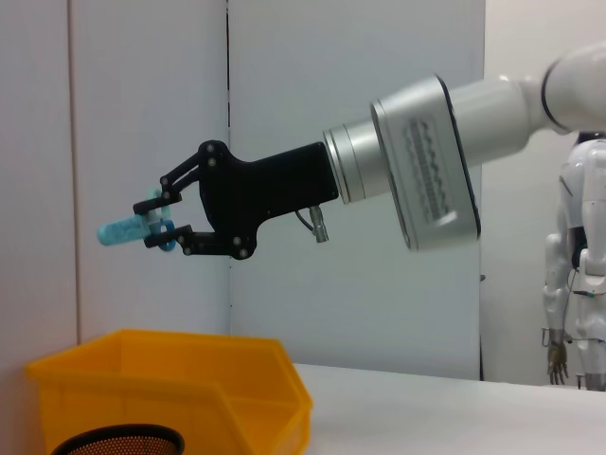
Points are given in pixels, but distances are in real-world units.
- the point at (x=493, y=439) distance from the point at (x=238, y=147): 22.6 inches
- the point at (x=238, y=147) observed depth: 37.3 inches
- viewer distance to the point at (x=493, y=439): 24.4 inches
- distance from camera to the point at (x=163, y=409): 18.0 inches
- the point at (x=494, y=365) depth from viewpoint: 104.6 inches
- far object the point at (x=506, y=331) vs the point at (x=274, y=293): the point at (x=506, y=331)
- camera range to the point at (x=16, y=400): 20.1 inches
